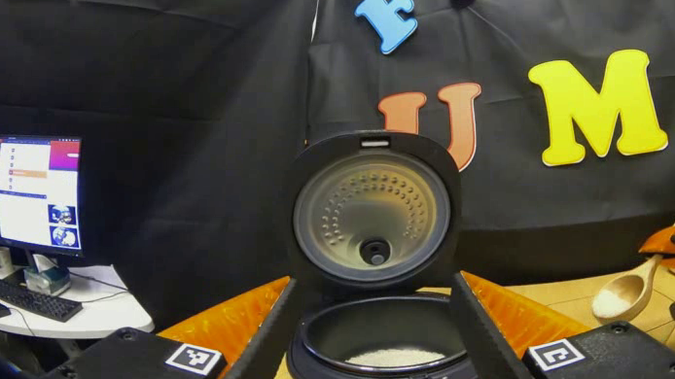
What's the camera depth reading for the point at x=116, y=183? (Unit: centimetres) Roughly is fine.
69cm

Tell me how far into the scene the point at x=355, y=182 sits, measured from the camera. (Unit: centimetres) Roughly is fine.
35cm

Which lies at the greater depth: the point at x=382, y=82 or the point at x=535, y=18?
The point at x=382, y=82

If you measured from the camera, would the point at x=337, y=83 or the point at x=267, y=330 be closer?
The point at x=267, y=330

What's the as-the-crow-flies distance from the point at x=267, y=330 to the point at x=116, y=183? (Unit: centimetres) Roughly is fine.
83cm

Distance of the point at x=568, y=210 relative to the point at x=535, y=18? (Unit: centimetres) Roughly is fine.
57cm

Between the point at x=382, y=82 and the point at x=355, y=182, what's the distance? (Unit: centimetres) Roughly is fine.
69cm

i need the depth for the point at x=568, y=210
(Unit: centimetres) Roughly is fine.
57cm

